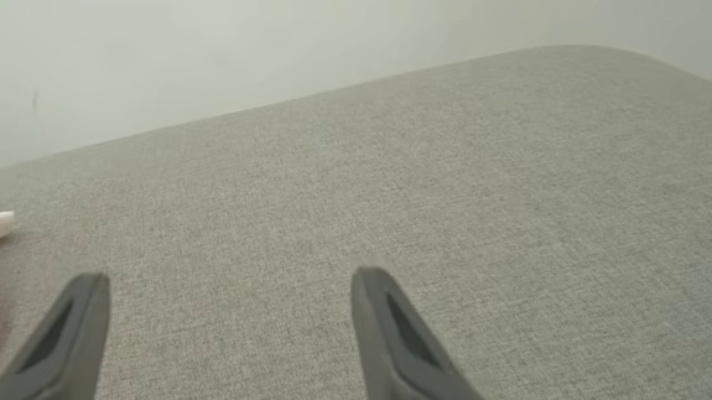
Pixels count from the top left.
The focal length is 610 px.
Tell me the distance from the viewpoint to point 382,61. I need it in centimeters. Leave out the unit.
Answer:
62.5
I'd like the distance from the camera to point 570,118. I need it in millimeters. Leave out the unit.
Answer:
372
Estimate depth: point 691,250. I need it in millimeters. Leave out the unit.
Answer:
255
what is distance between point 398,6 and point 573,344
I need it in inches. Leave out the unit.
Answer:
18.0
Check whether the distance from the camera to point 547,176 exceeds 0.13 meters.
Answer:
yes
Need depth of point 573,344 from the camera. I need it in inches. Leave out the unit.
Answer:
8.4
